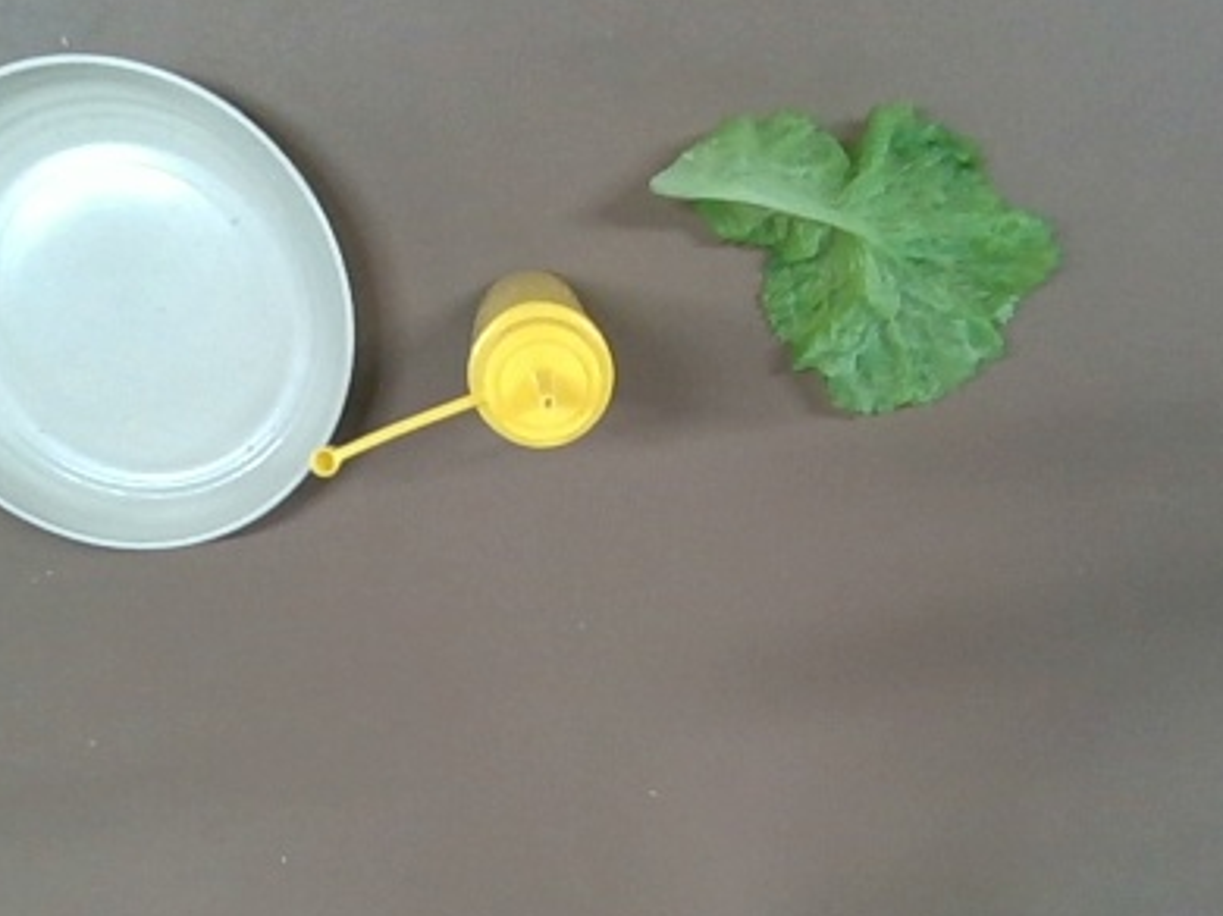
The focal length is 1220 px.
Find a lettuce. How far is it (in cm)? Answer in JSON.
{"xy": [901, 265], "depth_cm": 50.4}
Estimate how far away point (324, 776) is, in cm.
60.8
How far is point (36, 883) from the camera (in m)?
0.627
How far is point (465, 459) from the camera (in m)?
0.550
